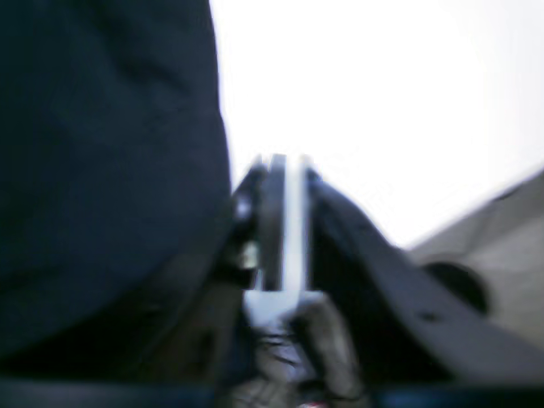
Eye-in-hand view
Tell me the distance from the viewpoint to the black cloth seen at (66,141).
19.4 centimeters
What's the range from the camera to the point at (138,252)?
19.1 centimeters
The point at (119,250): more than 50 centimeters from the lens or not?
no
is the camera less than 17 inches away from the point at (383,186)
yes
